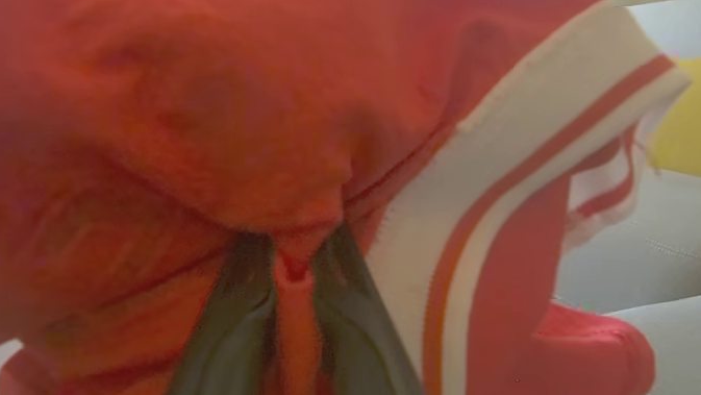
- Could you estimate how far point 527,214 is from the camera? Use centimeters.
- 10.6 centimeters
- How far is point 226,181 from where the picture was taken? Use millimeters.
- 86 millimeters
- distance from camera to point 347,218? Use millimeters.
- 98 millimeters
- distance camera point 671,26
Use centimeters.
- 180.3 centimeters
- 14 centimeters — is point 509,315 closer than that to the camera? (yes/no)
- Yes
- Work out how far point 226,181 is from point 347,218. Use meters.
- 0.025 meters
